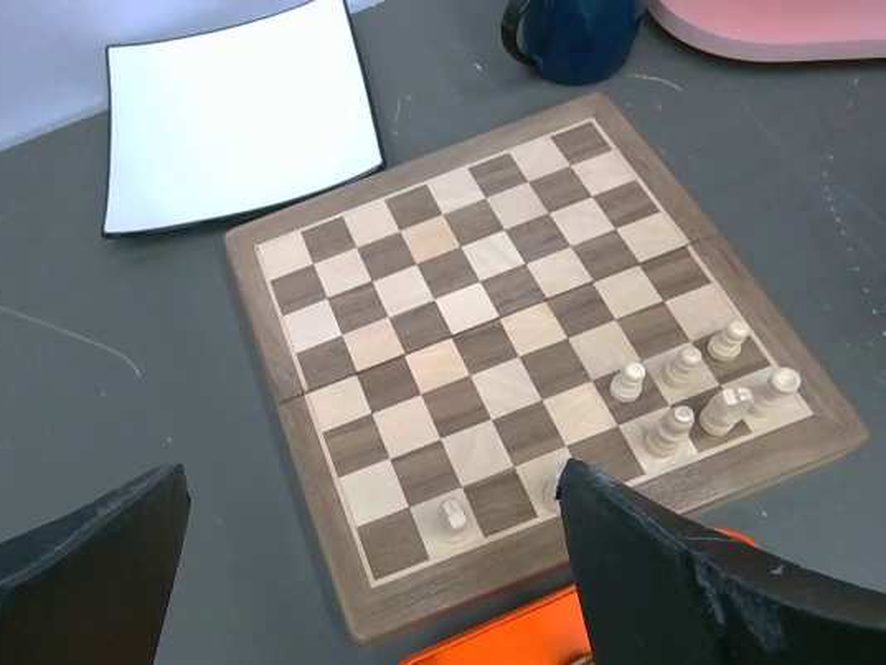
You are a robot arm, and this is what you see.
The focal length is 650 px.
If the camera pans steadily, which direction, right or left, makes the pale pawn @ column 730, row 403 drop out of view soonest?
left
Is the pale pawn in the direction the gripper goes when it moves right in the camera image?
yes
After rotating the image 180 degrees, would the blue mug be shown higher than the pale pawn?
no
